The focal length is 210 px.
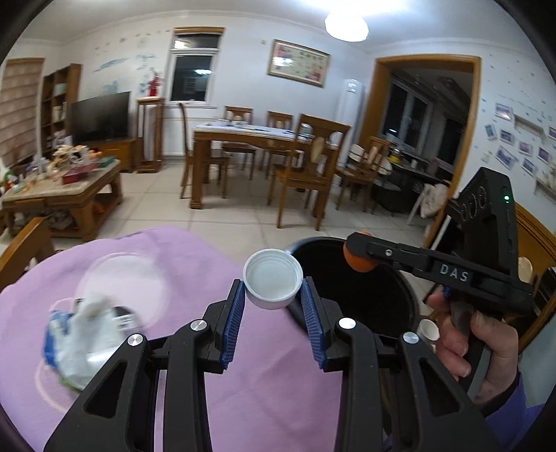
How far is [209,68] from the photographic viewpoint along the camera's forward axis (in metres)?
2.650

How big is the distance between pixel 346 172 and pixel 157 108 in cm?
289.3

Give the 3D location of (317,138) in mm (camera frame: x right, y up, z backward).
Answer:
(372, 784, -1616)

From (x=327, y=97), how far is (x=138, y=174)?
3.403 m

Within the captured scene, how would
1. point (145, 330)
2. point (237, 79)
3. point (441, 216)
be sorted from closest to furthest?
point (145, 330)
point (441, 216)
point (237, 79)

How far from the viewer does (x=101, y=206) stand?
1.526 m

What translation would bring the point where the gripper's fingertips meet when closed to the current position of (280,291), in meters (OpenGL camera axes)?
(0.005, 0.004, 0.016)

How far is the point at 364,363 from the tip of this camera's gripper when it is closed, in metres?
0.084

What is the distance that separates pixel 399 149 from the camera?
3.066m

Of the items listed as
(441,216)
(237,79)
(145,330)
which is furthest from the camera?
(237,79)

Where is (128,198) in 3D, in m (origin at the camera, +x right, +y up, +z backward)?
(-1.652, 0.410, -2.027)

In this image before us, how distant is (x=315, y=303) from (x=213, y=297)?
22.4 cm

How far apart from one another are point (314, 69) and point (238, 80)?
1.327 metres

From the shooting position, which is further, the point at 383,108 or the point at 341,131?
the point at 383,108

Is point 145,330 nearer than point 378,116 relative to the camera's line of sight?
Yes

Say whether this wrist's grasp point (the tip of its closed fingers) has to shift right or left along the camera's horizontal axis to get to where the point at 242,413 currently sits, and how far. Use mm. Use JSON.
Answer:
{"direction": "left", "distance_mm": 30}

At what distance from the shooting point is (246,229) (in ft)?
6.316

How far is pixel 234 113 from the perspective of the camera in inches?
116.26

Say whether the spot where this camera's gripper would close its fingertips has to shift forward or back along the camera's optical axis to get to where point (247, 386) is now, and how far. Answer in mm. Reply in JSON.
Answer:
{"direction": "forward", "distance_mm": 52}

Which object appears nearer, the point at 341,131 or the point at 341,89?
the point at 341,131

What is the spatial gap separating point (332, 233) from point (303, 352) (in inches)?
80.27

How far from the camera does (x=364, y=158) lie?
2834 millimetres

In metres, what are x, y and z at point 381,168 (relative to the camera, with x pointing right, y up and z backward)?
(1.513, 0.919, -2.610)

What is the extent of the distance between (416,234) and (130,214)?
3.548m

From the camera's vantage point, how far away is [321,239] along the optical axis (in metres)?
0.442

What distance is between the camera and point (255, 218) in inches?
83.33
